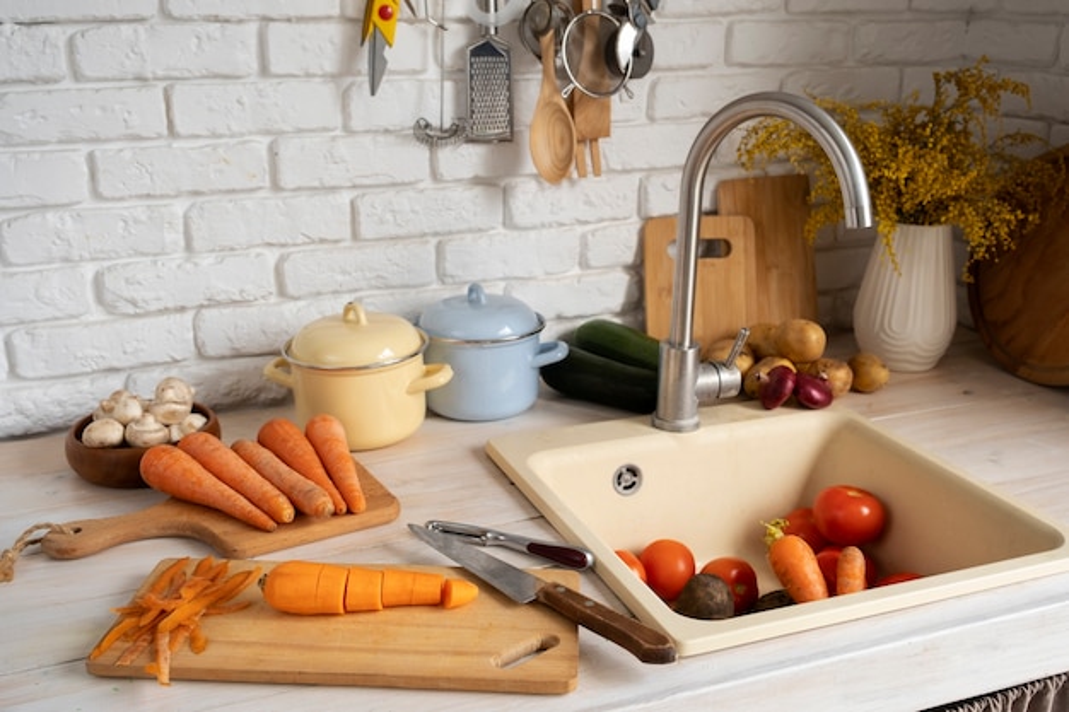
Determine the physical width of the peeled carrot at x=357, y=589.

Approximately 0.04 metres

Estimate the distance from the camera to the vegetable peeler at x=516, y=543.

Approximately 1.82 metres

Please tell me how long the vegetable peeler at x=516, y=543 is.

Approximately 0.18 metres

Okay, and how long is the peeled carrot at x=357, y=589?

Approximately 0.21 metres

